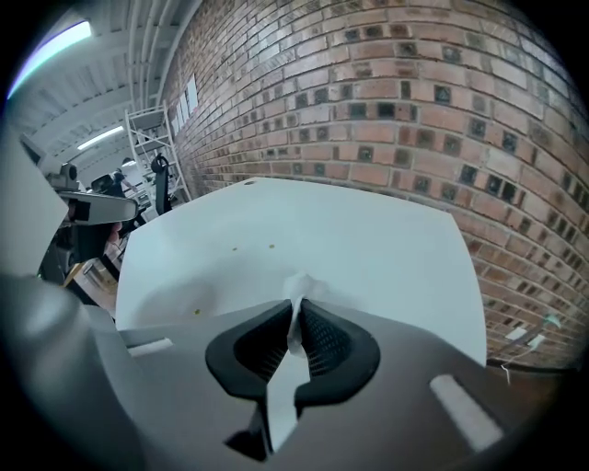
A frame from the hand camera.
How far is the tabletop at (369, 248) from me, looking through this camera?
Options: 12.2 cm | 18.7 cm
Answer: 18.7 cm
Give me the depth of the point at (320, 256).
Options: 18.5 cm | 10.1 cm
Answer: 18.5 cm
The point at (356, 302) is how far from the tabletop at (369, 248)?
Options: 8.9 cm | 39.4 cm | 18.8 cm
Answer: 8.9 cm
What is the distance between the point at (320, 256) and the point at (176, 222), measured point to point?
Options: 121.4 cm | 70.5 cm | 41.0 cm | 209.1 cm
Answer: 41.0 cm
